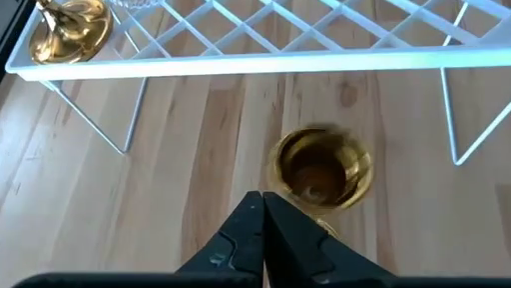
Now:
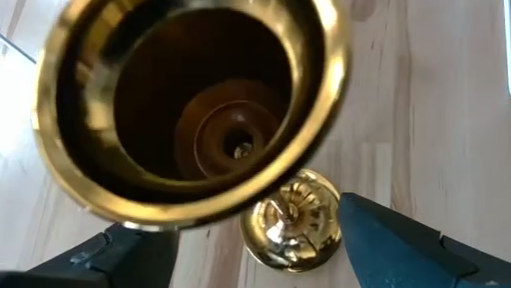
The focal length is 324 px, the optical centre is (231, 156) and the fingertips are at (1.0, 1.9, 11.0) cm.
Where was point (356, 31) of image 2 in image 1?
[345, 114]
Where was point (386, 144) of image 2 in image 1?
[371, 199]
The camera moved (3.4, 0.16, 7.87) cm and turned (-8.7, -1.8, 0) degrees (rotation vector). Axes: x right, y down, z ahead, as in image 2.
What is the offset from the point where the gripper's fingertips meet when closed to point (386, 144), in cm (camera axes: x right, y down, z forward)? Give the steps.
In image 1: (371, 199)
Lens distortion: small
With the camera's turn undone = (371, 199) rotated by (8.7, 1.8, 0) degrees = (382, 150)
Parallax in y = 150 - 144 = 6 px, too small to triangulate
Depth ≈ 21.5 cm
Right of the camera = (x - centre x) · depth / focal length = (386 - 231) · 21.5 / 324 = 10.3 cm
Down from the camera = (y - centre y) · depth / focal length = (144 - 156) · 21.5 / 324 = -0.8 cm
Offset = (right, down, depth) - fingertips = (10.3, -0.8, 21.5) - (1.0, 1.9, 11.0) = (9.3, -2.7, 10.5) cm
Between the fingers? no
